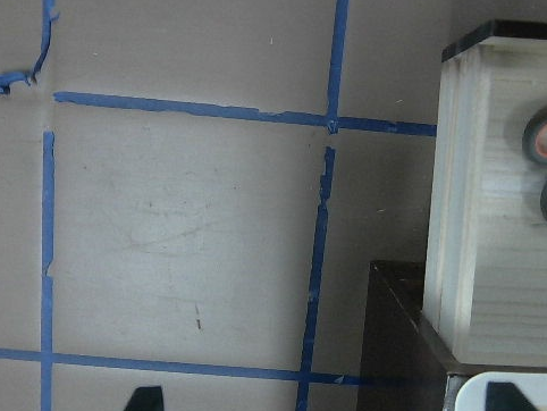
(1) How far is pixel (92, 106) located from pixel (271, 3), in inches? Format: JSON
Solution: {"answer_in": 6.8}
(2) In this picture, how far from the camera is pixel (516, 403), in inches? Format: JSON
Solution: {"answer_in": 5.1}
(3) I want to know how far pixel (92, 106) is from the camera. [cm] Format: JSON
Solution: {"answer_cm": 44.7}
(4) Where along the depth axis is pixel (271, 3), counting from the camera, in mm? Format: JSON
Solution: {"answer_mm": 432}
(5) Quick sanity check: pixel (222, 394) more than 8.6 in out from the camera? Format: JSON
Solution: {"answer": true}
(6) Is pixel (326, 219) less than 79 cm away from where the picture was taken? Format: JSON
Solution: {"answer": true}
